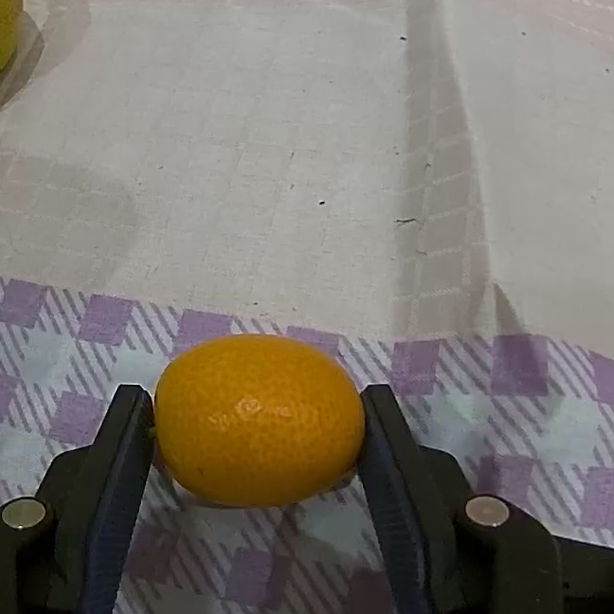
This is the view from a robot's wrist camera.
Before I do anything, I need to know how wide the orange located at column 257, row 420 is.
Options: 1.5 inches | 2.8 inches | 5.1 inches | 0.8 inches
1.5 inches

What is the depth value of the orange located at column 257, row 420?
Options: 3.9 inches | 7.2 inches
3.9 inches

